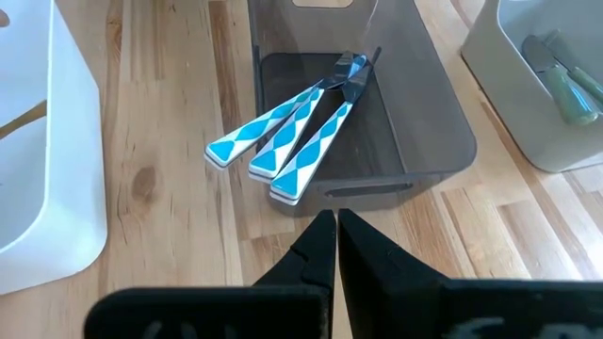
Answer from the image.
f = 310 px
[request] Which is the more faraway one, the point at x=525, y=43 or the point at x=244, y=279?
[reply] the point at x=525, y=43
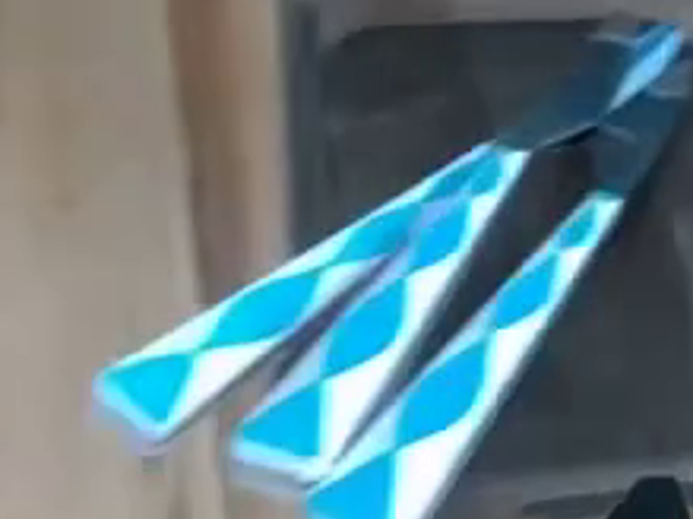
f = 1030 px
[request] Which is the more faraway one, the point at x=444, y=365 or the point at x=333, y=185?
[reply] the point at x=333, y=185
